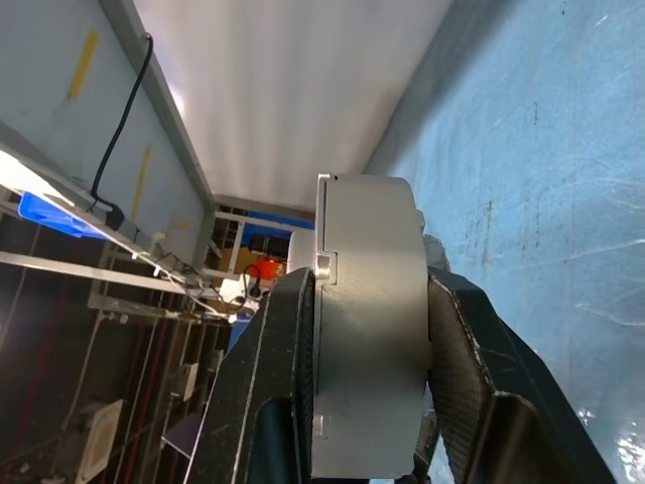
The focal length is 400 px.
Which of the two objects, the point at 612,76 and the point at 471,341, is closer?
the point at 471,341

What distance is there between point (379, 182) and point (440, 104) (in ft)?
1.257

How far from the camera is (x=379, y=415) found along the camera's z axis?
87mm

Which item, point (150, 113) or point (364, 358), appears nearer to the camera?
point (364, 358)

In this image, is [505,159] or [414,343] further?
[505,159]

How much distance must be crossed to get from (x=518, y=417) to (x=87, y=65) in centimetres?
56.3

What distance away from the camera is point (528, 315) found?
0.212 metres

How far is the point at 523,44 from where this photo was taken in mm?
278

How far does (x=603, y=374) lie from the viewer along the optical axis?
158mm

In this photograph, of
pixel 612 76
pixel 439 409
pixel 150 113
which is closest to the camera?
pixel 439 409

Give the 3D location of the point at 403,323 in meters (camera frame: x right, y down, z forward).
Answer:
(0.018, 0.017, 0.084)

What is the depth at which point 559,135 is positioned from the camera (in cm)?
21.6

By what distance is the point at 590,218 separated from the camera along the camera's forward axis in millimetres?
181

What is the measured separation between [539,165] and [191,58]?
23.84 inches

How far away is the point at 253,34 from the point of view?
583mm

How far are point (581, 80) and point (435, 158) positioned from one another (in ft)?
0.715

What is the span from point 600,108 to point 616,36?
0.115 feet

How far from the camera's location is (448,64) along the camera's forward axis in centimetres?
44.3

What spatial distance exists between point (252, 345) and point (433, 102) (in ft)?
1.556

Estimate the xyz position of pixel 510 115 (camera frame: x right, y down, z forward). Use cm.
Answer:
(13.5, -9.2, 27.8)

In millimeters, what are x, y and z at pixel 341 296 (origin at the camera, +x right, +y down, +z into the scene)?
(5, 11, 85)

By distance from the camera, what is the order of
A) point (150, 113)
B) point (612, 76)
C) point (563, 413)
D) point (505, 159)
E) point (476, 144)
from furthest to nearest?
point (150, 113), point (476, 144), point (505, 159), point (612, 76), point (563, 413)

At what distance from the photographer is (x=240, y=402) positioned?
0.198 feet
